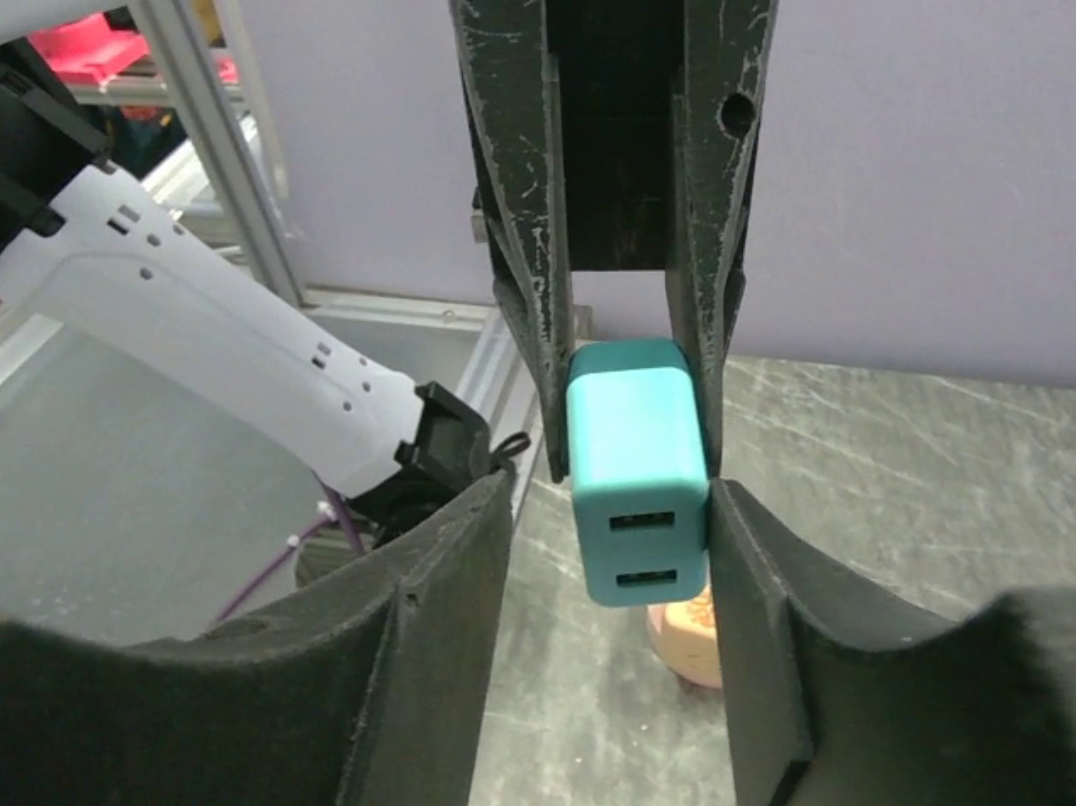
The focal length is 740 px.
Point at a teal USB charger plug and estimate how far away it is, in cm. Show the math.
Pixel: (633, 425)
Edge pixels: (626, 342), (650, 602)
Span in pixels = √((650 − 626)² + (602 − 342)²) = 261 px
True span ≈ 5.6 cm
Distance = focal length × true span / span in pixels = 740 × 5.6 / 261 = 15.9 cm
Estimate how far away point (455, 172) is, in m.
0.63
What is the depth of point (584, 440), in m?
0.14
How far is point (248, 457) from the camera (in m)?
0.60
